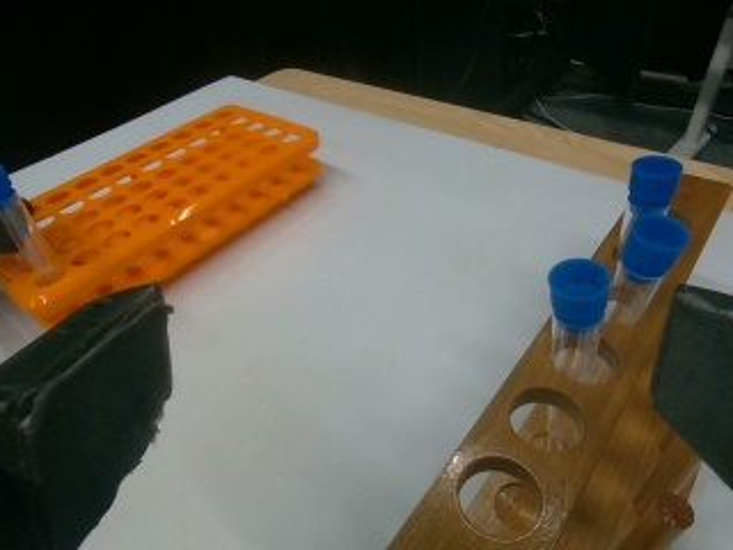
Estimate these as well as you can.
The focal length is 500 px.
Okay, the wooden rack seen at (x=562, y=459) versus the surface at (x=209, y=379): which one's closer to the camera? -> wooden rack seen at (x=562, y=459)
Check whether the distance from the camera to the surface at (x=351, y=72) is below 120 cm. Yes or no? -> no
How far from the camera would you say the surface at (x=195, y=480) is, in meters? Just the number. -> 0.239
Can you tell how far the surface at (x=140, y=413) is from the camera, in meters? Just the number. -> 0.075
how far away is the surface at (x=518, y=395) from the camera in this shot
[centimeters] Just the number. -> 16.2
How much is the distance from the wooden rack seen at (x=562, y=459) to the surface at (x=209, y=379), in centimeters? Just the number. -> 20.5
